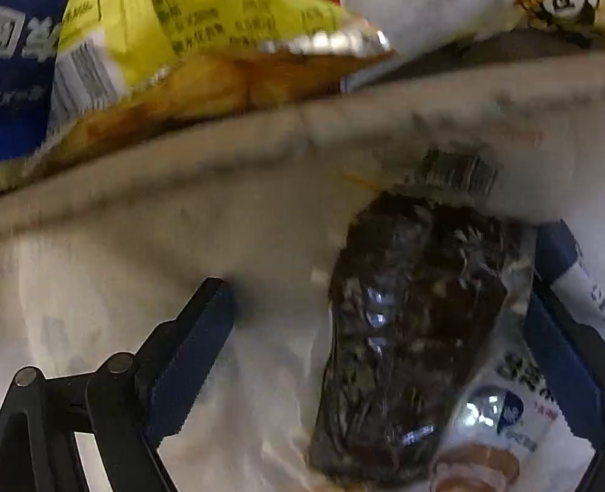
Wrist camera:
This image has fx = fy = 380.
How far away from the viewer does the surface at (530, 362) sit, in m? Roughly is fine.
The distance from the camera to the surface at (530, 362) is 0.10m.
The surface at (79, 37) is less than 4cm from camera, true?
No.
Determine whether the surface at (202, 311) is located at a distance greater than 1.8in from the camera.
Yes.
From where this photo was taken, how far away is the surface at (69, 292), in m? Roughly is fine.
In camera coordinates, the surface at (69, 292) has a depth of 0.12m.
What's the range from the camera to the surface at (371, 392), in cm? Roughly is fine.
The surface at (371, 392) sits 10cm from the camera.
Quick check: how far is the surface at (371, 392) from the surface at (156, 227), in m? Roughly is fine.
The distance separating the surface at (371, 392) and the surface at (156, 227) is roughly 0.08m.
